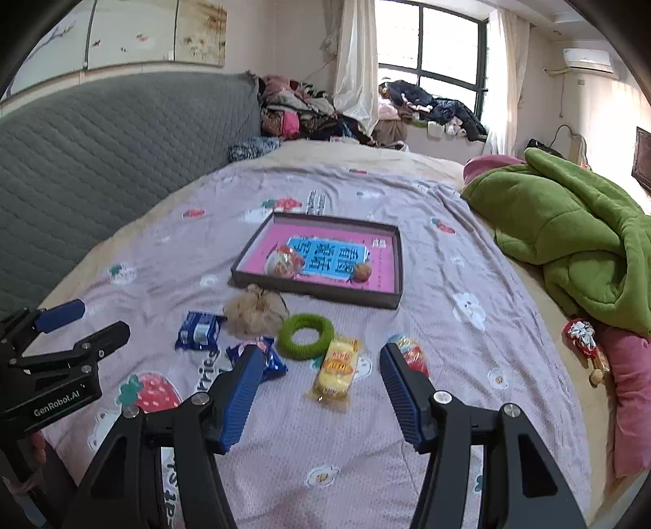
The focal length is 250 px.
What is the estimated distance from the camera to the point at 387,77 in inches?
90.23

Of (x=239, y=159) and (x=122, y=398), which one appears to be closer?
(x=122, y=398)

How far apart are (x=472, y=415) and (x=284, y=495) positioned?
22.1cm

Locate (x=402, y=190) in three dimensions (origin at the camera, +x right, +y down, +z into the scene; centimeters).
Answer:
(27.3, -32.7, 79.1)

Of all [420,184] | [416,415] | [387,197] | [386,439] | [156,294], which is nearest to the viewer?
[416,415]

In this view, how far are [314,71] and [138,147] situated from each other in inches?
87.36

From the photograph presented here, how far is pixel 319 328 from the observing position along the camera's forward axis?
1.171 ft

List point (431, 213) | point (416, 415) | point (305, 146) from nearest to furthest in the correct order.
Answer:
point (416, 415), point (431, 213), point (305, 146)

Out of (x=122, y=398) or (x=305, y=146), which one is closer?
(x=122, y=398)

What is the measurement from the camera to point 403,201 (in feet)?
2.337

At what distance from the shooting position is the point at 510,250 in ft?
1.748

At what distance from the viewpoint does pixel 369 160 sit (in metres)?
1.172

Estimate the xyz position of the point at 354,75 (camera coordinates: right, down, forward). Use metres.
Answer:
(0.306, -2.032, 1.786)

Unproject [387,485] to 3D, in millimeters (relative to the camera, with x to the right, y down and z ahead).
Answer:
(69, 212, 195)

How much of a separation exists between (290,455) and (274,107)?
2076 mm

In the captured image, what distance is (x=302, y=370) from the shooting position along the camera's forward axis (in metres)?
0.303

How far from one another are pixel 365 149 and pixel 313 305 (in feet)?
4.396

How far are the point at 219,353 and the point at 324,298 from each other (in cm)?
19.2

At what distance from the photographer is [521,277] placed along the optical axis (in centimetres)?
47.3

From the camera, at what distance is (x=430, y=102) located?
7.061 feet

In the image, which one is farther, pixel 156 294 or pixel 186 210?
pixel 186 210

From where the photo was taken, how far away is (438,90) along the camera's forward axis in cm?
228.2

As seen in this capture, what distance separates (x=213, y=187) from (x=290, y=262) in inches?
23.22
